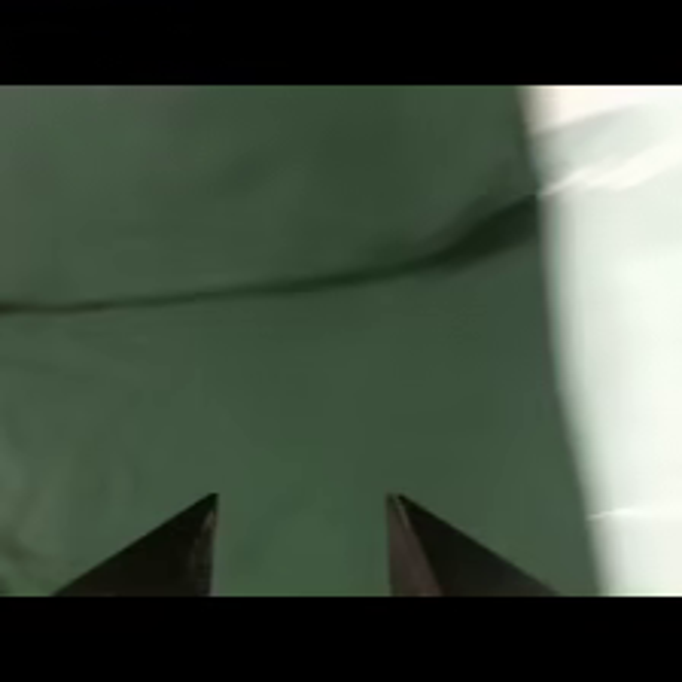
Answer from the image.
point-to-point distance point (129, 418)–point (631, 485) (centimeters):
24.1
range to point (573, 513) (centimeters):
25.8
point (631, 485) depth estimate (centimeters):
24.5
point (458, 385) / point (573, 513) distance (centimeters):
6.3
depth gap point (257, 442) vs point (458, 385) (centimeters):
6.1
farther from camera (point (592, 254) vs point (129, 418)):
point (129, 418)
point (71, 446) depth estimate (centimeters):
38.2
